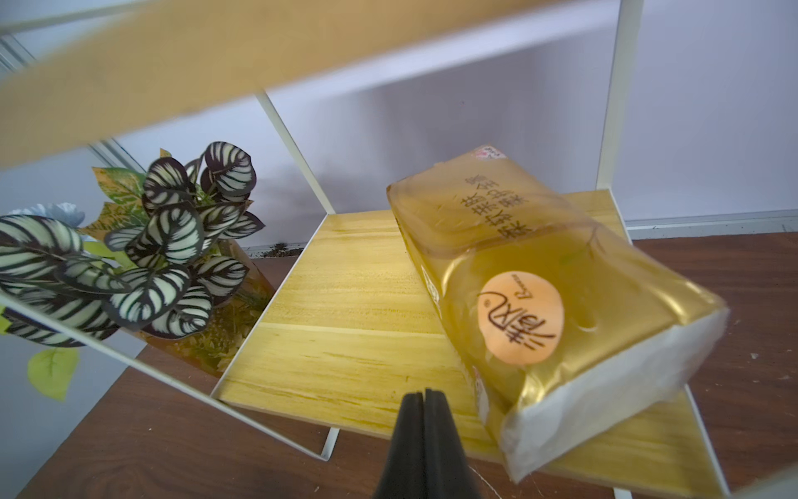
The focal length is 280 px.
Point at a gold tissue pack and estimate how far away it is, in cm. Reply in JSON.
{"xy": [580, 331], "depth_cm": 8.6}
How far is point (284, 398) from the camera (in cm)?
18.2
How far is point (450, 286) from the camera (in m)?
0.116
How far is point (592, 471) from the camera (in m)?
0.117
